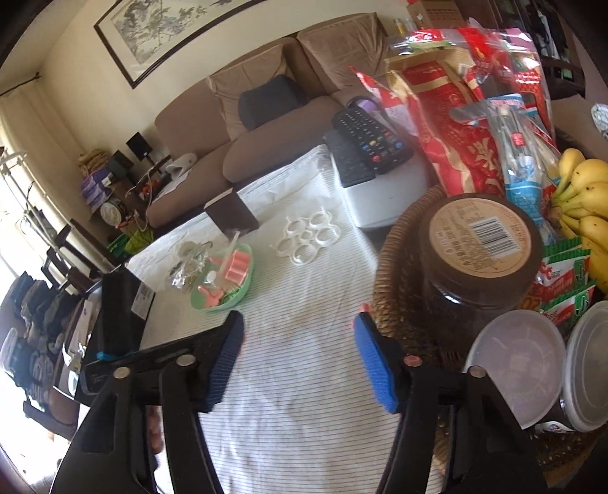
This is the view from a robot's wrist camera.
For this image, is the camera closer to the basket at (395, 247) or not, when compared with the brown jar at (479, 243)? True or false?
False
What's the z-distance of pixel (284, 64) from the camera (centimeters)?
108.7 cm
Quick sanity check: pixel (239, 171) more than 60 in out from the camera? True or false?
False
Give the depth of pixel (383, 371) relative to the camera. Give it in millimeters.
72 mm
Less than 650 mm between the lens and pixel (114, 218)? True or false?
False
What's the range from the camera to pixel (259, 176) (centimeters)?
104.5 cm
